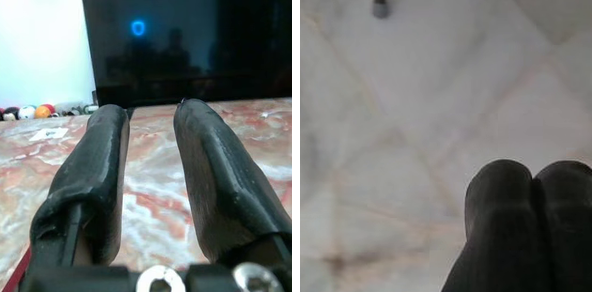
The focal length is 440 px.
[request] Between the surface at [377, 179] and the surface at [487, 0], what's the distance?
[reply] 31.3 cm
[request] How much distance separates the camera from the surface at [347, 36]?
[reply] 70.8 cm
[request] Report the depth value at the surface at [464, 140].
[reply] 63.5 cm
